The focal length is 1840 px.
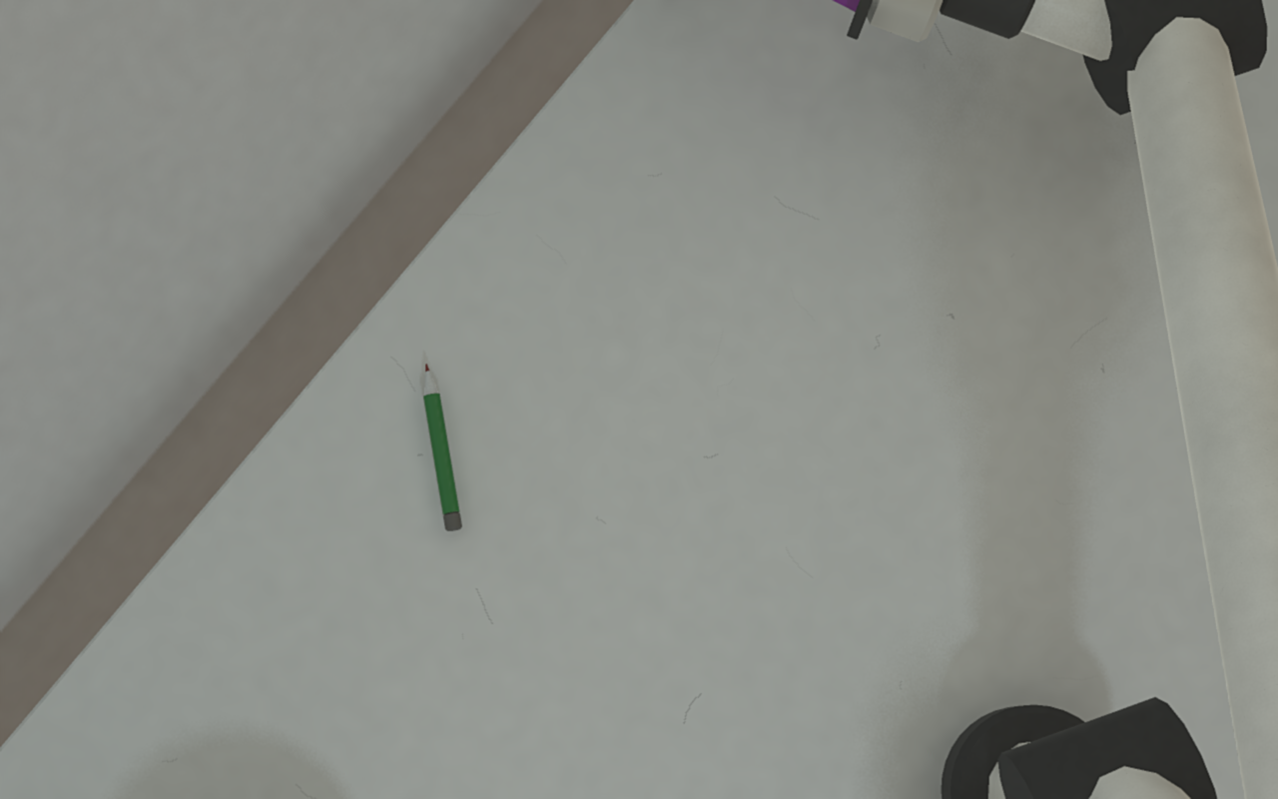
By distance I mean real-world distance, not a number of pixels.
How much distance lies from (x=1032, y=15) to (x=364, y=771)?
19.71 inches

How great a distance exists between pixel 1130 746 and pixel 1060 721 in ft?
0.508

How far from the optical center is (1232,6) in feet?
2.912

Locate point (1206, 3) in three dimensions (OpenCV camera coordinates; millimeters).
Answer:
(273, -191, 888)

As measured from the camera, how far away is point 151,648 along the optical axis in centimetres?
93.5

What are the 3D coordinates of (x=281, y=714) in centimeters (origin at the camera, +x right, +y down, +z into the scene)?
(-18.0, 15.9, 93.0)

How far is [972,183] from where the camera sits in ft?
3.235

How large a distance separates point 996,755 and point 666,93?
38.6cm

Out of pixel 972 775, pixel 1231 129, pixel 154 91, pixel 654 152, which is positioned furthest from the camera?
pixel 654 152

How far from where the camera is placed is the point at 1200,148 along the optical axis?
824 millimetres

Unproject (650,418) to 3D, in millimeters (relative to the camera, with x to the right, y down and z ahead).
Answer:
(6, 10, 960)

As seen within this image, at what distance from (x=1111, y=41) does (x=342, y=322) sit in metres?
0.488

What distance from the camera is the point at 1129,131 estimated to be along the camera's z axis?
992 mm

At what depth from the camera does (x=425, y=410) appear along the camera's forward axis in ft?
3.128

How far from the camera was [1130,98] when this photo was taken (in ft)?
2.922

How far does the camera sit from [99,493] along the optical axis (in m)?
0.960

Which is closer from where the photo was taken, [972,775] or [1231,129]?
[1231,129]

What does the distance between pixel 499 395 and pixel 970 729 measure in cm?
29.3

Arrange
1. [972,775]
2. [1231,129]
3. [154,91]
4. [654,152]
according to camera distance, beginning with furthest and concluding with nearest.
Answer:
1. [654,152]
2. [972,775]
3. [1231,129]
4. [154,91]

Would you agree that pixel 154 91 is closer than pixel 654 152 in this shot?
Yes

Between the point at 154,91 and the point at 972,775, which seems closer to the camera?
the point at 154,91

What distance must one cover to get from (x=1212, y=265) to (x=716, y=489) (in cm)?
28.7

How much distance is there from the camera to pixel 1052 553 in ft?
3.113
